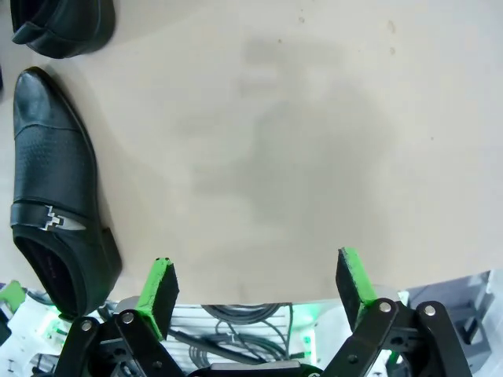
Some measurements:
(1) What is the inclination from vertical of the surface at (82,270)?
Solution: 12°
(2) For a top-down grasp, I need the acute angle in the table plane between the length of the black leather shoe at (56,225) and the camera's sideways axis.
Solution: 79°
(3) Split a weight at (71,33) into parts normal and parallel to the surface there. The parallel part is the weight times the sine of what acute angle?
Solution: 85°
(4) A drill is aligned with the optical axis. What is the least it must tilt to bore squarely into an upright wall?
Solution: 67°
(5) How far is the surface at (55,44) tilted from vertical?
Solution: 15°
